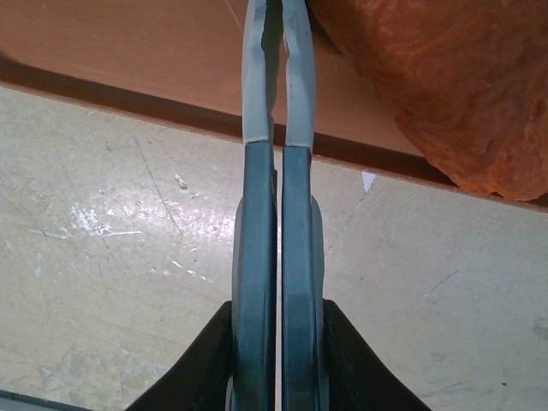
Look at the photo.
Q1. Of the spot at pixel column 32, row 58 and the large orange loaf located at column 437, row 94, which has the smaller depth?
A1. It's the large orange loaf located at column 437, row 94.

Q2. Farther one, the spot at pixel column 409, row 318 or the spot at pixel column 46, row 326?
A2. My answer is the spot at pixel column 46, row 326.

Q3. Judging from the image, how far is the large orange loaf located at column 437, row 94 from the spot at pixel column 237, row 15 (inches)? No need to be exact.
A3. roughly 4 inches

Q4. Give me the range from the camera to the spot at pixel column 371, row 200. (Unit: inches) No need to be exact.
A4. Roughly 7 inches from the viewpoint.

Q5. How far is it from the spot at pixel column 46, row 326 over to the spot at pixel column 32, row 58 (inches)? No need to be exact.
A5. About 7 inches.

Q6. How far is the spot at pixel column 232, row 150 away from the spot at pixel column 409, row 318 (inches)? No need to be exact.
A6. Approximately 6 inches.

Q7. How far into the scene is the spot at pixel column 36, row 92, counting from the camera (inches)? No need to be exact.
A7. About 6 inches from the camera.

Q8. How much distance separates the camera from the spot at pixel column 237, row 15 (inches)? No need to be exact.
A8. It's roughly 6 inches from the lens.

